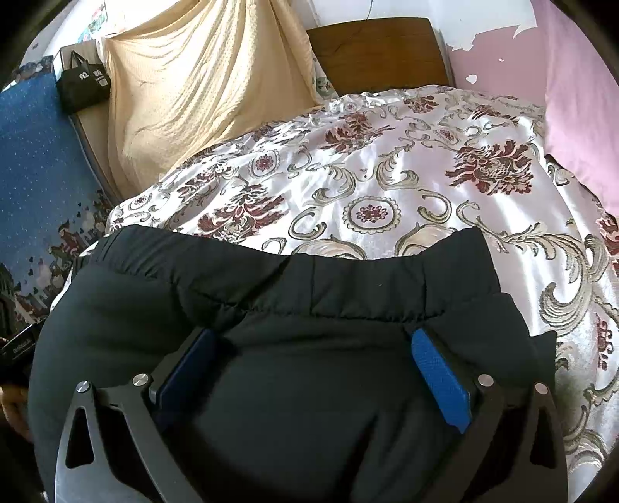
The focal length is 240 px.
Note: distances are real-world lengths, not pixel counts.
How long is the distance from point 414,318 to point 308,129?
760 millimetres

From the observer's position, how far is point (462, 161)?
0.289 m

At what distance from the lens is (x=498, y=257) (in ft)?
0.510

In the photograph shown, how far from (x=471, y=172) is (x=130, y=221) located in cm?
66.8

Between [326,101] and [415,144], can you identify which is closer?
[415,144]

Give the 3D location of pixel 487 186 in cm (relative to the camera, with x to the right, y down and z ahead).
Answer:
(21.6, -9.2, 22.2)

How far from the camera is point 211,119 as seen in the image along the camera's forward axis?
0.828 metres

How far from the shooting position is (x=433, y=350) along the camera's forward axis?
0.086m

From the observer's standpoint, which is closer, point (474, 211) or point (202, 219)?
point (474, 211)

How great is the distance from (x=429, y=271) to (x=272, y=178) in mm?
343

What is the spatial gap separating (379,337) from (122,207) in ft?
2.245

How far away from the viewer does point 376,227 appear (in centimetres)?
23.5

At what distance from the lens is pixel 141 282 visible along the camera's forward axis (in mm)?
123

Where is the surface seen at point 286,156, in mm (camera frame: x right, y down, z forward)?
(-49, -214, 450)

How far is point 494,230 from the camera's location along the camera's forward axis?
0.576ft

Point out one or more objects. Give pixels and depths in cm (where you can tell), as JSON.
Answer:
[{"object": "black padded jacket", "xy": [294, 310]}, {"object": "floral bedspread", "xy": [406, 174], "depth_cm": 29.4}]

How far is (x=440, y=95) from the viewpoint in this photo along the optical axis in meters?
0.560
